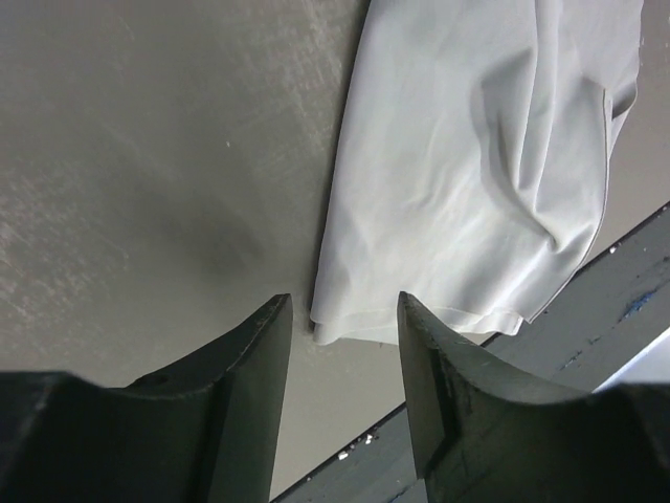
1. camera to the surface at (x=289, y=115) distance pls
About 13.9 cm.
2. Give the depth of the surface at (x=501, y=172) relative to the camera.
About 18.9 cm.
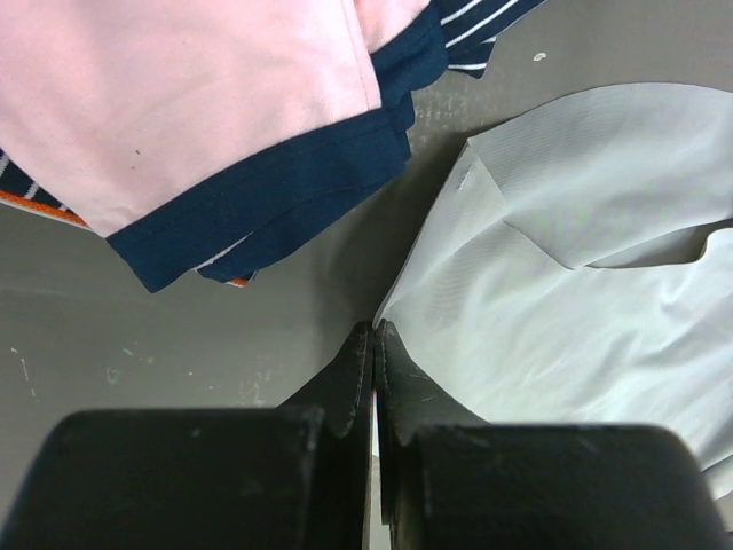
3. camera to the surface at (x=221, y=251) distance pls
About 10.4 cm.
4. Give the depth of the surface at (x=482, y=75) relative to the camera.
About 12.6 cm.
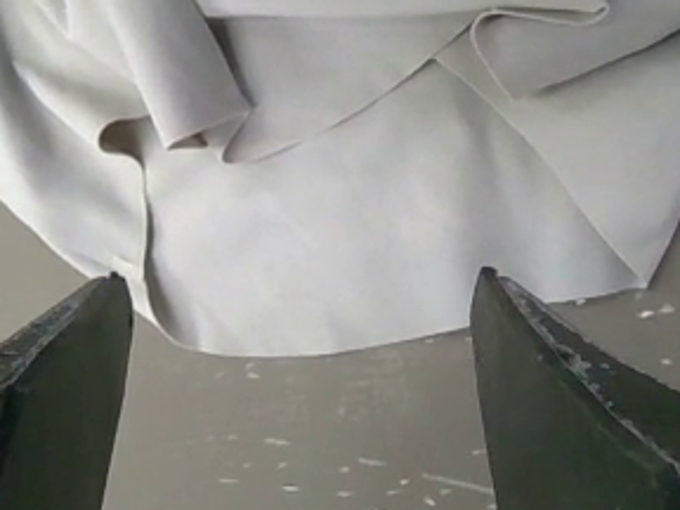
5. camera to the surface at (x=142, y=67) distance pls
About 20.9 cm.
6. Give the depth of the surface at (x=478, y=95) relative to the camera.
About 21.3 cm.
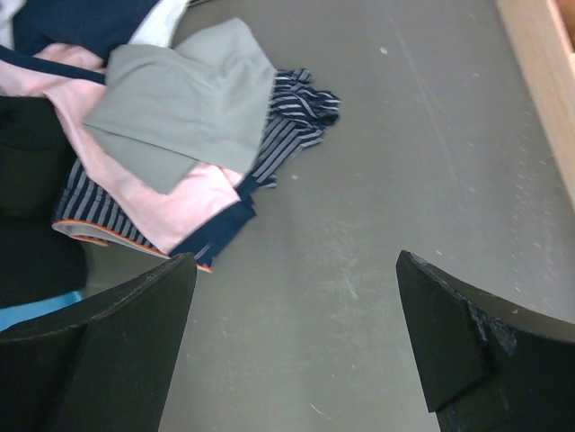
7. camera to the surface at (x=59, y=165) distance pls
About 22.4 cm.
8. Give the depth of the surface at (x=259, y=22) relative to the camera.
About 31.4 cm.
